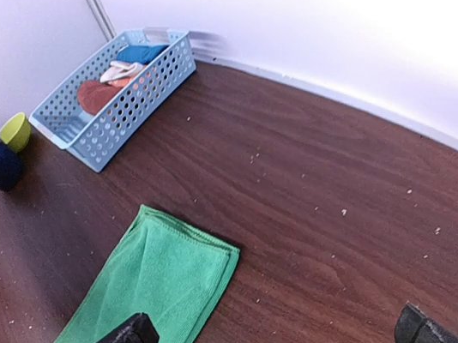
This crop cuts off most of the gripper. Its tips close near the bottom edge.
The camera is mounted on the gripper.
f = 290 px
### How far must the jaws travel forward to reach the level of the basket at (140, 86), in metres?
0.372 metres

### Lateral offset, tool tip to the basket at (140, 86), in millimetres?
left by 212 millimetres

